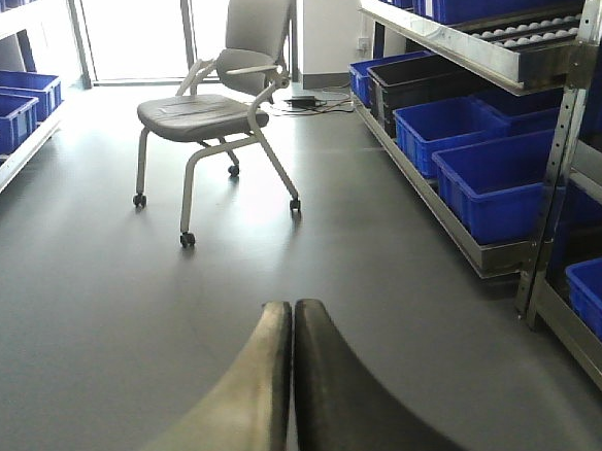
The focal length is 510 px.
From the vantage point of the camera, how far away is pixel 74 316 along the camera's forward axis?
1598mm

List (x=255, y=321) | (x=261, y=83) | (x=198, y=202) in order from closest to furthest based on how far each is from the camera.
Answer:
(x=255, y=321)
(x=261, y=83)
(x=198, y=202)

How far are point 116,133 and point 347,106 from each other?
1529mm

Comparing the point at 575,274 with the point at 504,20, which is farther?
the point at 504,20

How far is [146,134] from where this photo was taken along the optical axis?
2172 millimetres

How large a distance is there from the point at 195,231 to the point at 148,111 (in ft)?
1.683

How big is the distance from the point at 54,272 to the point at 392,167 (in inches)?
63.01

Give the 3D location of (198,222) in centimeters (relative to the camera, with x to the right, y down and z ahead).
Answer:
(-43.0, -1.0, 211.2)

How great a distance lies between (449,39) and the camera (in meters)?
1.568

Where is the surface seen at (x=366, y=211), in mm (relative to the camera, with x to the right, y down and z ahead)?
(275, -59, 2165)

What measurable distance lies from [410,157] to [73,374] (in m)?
1.417

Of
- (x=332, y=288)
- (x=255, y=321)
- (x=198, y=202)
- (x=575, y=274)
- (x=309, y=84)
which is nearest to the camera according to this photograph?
(x=575, y=274)

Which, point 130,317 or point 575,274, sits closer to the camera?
point 575,274

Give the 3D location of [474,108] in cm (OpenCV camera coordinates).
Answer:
(69.6, -47.2, 206.6)

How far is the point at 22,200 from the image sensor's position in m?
2.328

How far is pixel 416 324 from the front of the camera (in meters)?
1.533

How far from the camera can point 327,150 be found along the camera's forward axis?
2786 mm

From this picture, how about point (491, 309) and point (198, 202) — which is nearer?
point (491, 309)

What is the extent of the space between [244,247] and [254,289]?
277mm

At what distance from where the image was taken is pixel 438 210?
1.778 m

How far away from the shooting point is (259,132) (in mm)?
1946

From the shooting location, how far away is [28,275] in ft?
5.923

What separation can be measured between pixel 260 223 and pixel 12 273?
0.922 m
